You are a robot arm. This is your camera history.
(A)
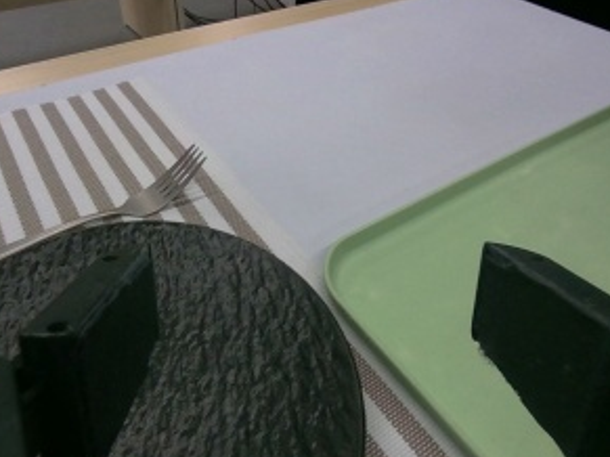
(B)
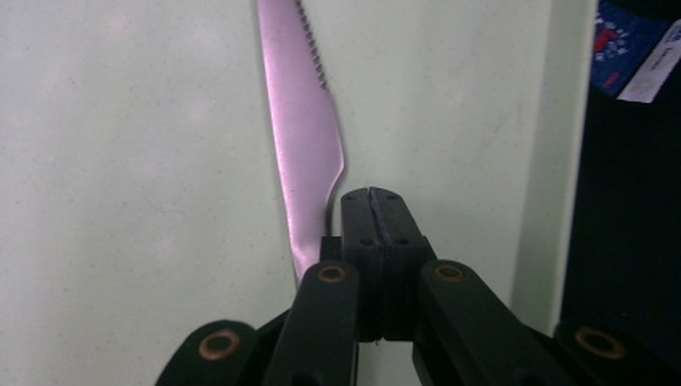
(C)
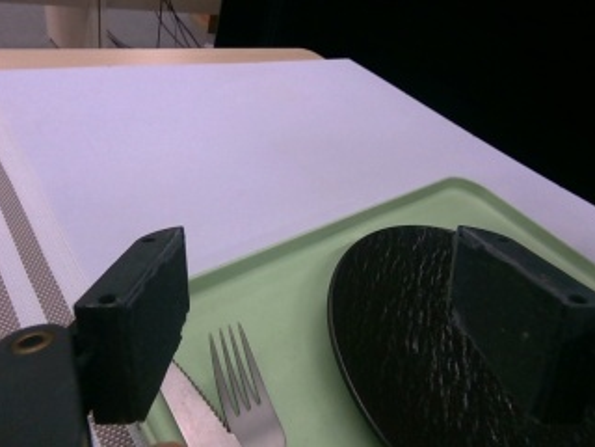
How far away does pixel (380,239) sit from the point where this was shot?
11.6 inches

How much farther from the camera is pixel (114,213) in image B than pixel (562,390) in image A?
1.5 inches

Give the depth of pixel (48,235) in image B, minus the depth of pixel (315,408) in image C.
-3.7 inches

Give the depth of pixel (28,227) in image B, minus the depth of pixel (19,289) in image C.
-3.9 inches

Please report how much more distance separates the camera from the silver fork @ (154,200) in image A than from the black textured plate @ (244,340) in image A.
3.7 inches

